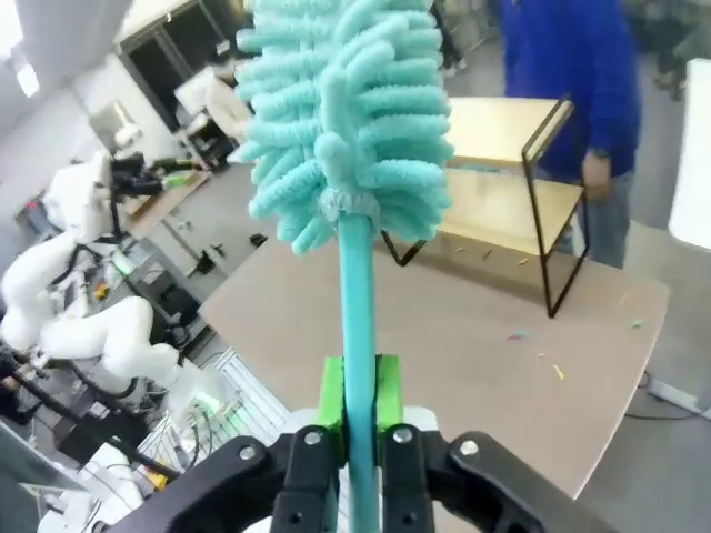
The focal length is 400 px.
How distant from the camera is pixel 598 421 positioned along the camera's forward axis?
0.53 metres

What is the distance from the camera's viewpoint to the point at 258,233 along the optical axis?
134.34 inches

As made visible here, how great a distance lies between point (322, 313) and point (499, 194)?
508 millimetres

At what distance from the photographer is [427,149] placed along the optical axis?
11.6 cm

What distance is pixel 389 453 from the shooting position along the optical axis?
0.09 m

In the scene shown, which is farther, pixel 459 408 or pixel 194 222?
pixel 194 222

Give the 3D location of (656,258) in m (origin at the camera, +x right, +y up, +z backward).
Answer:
(1.429, 0.075, -1.542)

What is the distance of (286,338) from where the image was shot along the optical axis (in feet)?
3.25

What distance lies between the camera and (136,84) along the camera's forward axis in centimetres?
547.3

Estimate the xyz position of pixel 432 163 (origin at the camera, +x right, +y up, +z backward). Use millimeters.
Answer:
(24, 34, -119)

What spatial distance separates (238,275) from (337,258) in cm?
38.6

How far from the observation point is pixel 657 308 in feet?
1.93

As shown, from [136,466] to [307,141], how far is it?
1.25 meters

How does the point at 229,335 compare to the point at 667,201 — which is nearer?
the point at 229,335

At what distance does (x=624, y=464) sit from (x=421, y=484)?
1526mm

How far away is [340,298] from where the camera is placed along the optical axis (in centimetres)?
100.6

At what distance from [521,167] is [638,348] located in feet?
1.26

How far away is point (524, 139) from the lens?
0.53 meters

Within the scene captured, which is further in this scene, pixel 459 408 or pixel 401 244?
pixel 401 244

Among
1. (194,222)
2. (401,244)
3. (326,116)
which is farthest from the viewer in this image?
(194,222)

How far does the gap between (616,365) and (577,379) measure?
0.07 metres

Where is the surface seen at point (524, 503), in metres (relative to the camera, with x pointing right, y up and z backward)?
(0.037, -0.051, -0.073)

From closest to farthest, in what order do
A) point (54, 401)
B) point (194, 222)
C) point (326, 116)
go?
1. point (326, 116)
2. point (54, 401)
3. point (194, 222)
